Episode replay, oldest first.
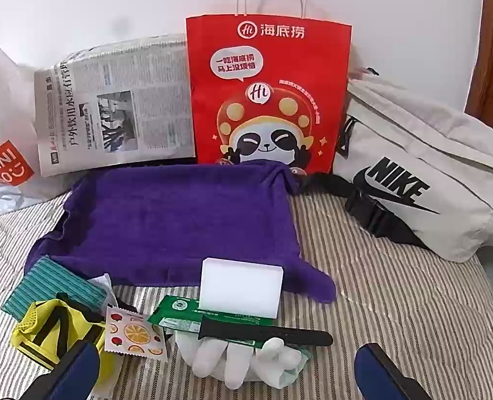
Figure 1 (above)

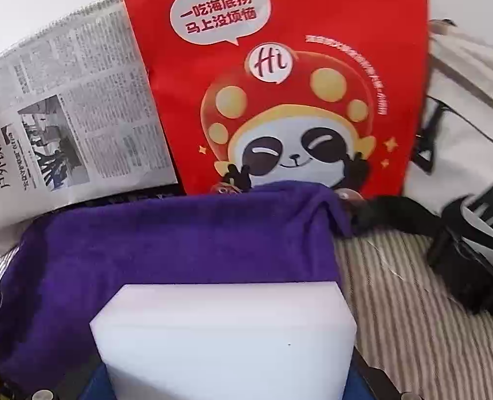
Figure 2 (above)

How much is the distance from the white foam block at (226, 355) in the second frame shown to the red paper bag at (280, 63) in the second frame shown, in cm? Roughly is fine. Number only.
21
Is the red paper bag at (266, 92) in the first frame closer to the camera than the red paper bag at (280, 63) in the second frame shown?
No
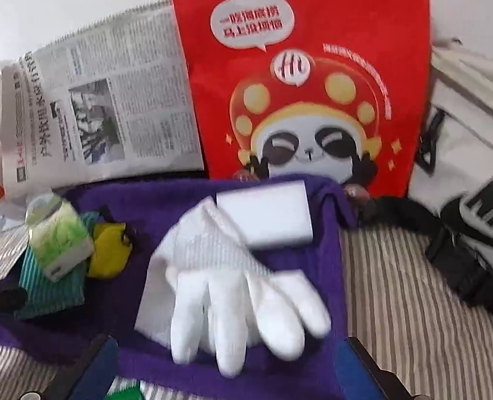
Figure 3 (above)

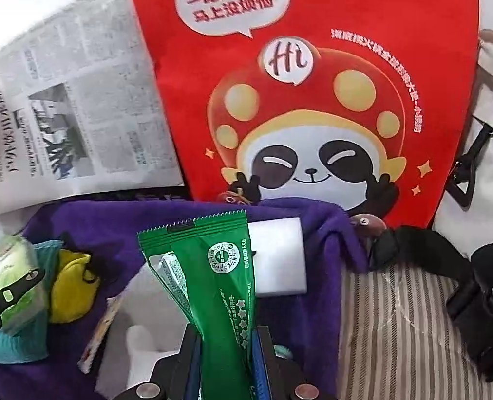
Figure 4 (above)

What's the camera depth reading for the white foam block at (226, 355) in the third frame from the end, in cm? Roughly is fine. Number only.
8
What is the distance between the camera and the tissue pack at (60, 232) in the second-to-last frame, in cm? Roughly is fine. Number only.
23
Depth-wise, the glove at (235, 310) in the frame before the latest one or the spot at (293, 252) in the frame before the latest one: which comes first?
glove at (235, 310) in the frame before the latest one
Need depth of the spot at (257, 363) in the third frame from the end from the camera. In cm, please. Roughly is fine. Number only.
8
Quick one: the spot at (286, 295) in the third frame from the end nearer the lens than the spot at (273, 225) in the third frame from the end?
Yes
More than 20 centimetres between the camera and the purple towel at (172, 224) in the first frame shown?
Yes
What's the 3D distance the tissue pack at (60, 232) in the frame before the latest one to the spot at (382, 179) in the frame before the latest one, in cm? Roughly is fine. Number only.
32
